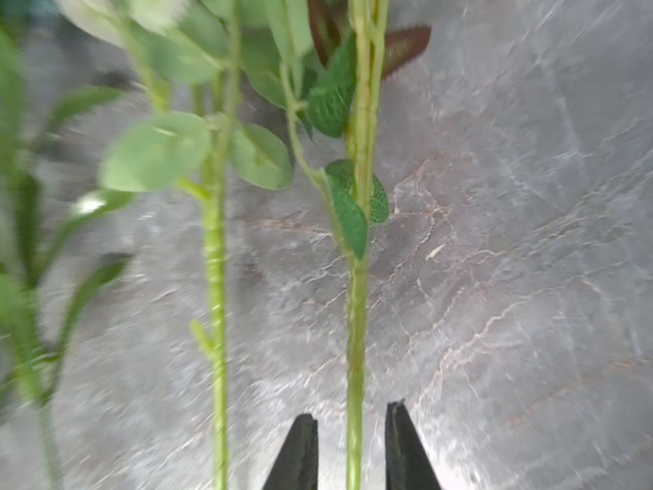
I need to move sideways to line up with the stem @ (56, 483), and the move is 12.2 centimetres left.
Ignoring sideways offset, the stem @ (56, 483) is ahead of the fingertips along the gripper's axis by 2.8 centimetres.
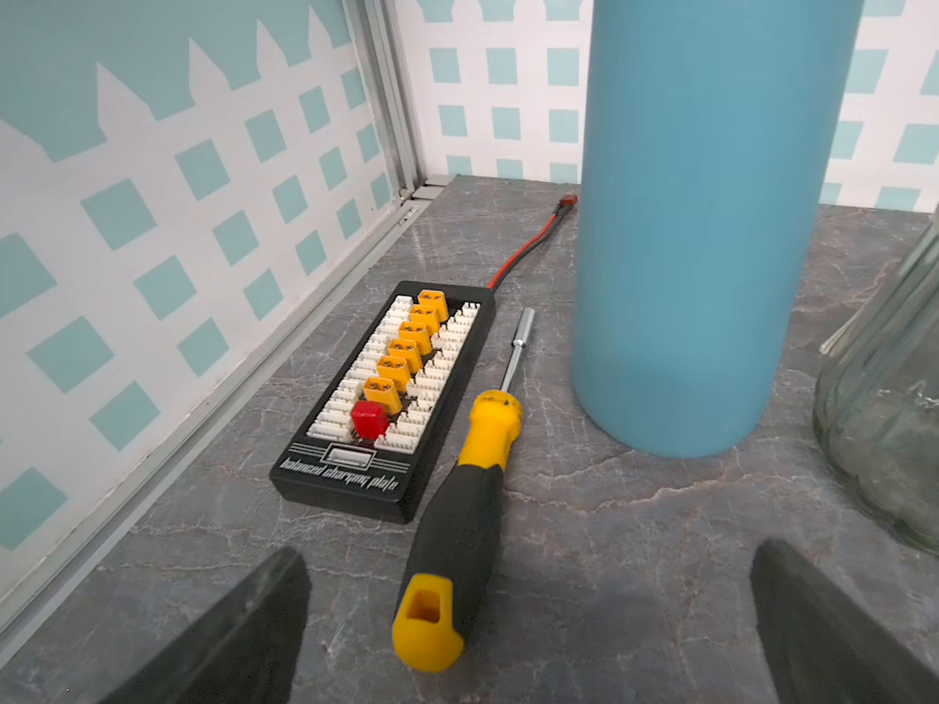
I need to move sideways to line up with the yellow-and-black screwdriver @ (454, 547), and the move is 2.6 centimetres left.
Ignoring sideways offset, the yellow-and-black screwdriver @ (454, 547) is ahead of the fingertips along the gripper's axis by 5.2 centimetres.
